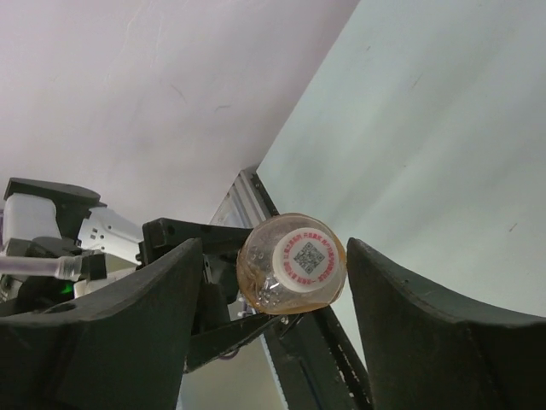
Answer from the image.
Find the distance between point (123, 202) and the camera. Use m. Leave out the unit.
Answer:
0.767
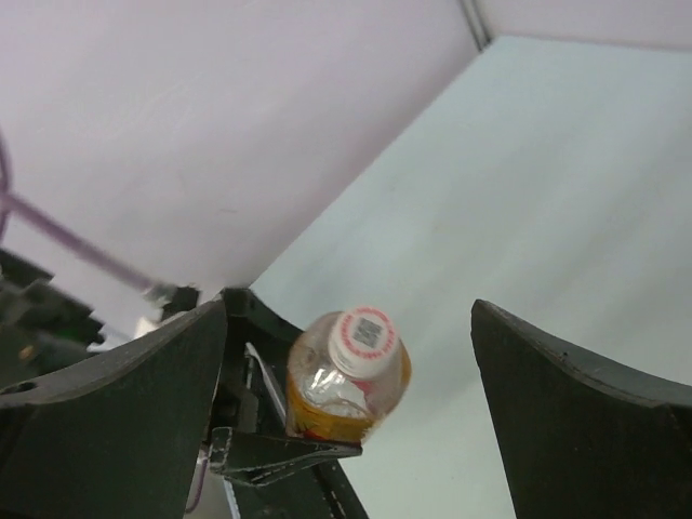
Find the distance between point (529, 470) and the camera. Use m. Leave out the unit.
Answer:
0.102
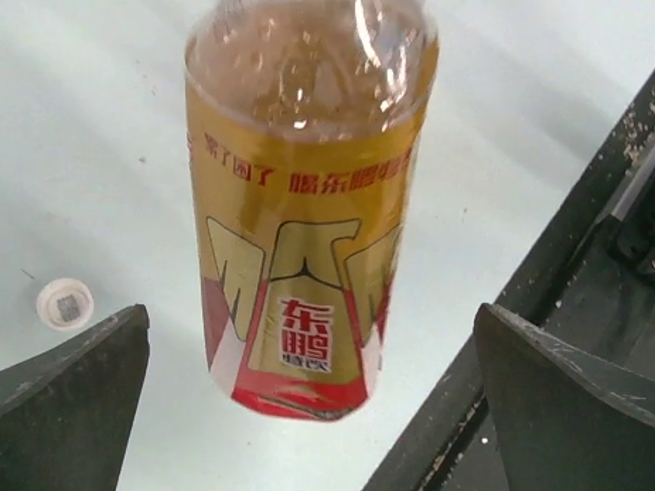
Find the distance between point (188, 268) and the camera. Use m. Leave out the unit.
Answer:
0.356
